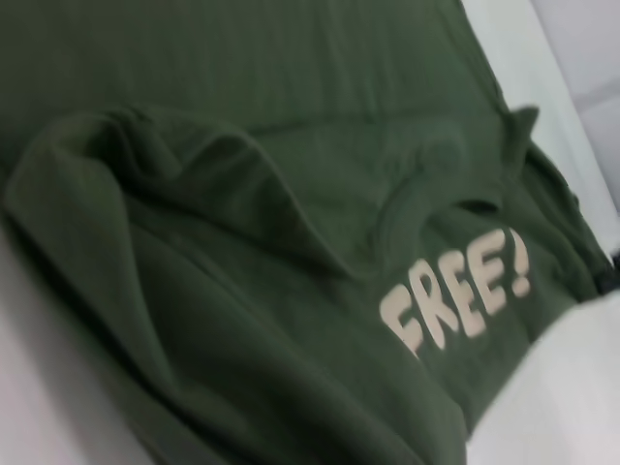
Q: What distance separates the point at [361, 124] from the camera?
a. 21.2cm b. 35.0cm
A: b
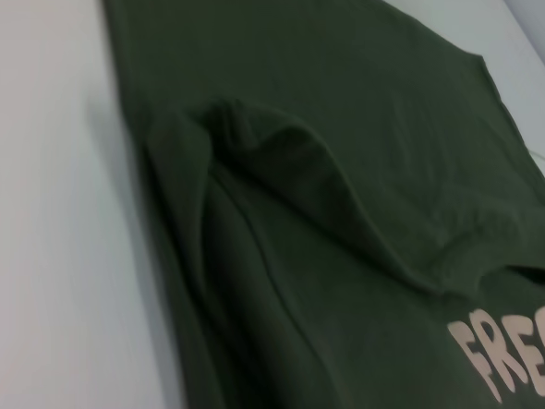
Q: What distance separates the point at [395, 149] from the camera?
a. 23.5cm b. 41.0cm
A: b
